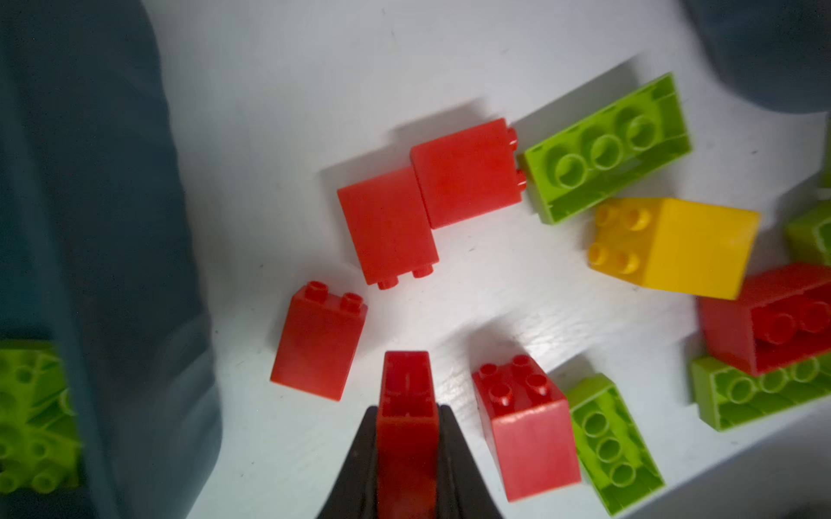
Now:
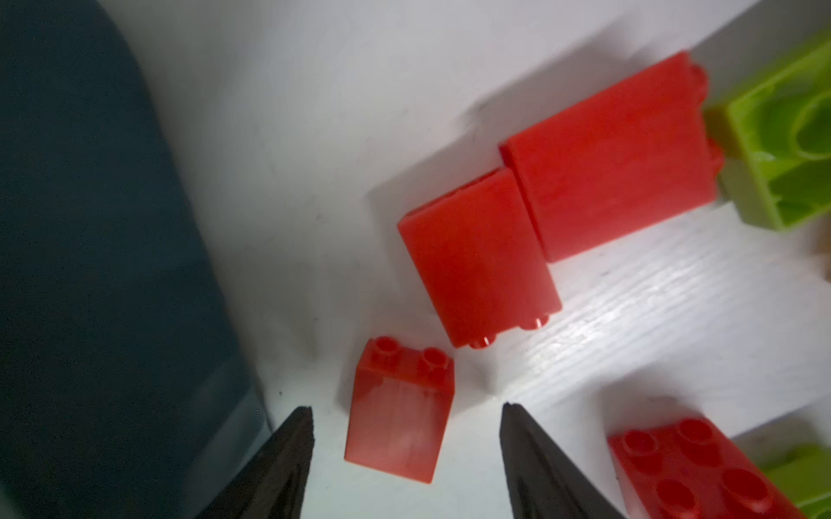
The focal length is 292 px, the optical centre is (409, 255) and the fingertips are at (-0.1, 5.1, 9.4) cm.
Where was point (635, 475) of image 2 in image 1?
[482, 390]
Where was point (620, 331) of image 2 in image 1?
[480, 291]
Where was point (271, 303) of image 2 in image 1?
[227, 249]
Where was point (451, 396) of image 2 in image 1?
[361, 323]
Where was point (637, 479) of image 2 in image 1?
[483, 392]
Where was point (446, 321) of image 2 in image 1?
[364, 264]
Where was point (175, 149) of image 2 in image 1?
[170, 110]
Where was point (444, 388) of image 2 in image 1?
[358, 320]
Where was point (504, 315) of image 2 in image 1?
[403, 262]
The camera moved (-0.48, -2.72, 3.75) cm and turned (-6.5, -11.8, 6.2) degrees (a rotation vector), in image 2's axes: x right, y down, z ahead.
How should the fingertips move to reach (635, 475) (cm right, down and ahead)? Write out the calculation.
Match in image 1: (482, 390)
Lens distortion: small
With the camera's turn undone = (482, 390) rotated by (6.5, 11.8, -6.2) degrees = (559, 348)
Parallax in y = 348 − 475 = -127 px
Pixels from centre = 348 − 255 = 93 px
Depth = (focal length × move down − pixels from centre × move ahead) ÷ parallax = (292 × (-2.72) − 93 × 3.75) ÷ (-127) = (-794.24 − 348.75) ÷ (-127) = -1142.99 ÷ (-127) = 9.0 cm
Right of the camera ≈ 7.0 cm
Down from the camera ≈ 6.3 cm
Offset = (right, down, depth) − fingertips = (7.0, 6.3, 9.0) − (-0.1, 5.1, 9.4) = (7.1, 1.2, -0.4) cm
Is that point where the fingertips would close? no
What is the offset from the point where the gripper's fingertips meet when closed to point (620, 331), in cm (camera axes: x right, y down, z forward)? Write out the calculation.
Match in image 1: (480, 291)
Lens distortion: small
With the camera's turn undone = (480, 291) rotated by (6.5, 11.8, -6.2) degrees = (549, 247)
Parallax in y = 247 − 331 = -84 px
Pixels from centre = 247 − 255 = -8 px
Depth = (focal length × move down − pixels from centre × move ahead) ÷ parallax = (292 × (-2.72) − (-8) × 3.75) ÷ (-84) = (-794.24 − (-30)) ÷ (-84) = -764.24 ÷ (-84) = 9.1 cm
Right of the camera ≈ 6.6 cm
Down from the camera ≈ 2.2 cm
Offset = (right, down, depth) − fingertips = (6.6, 2.2, 9.1) − (-0.1, 5.1, 9.4) = (6.7, -2.9, -0.3) cm
Is that point where the fingertips would close? no
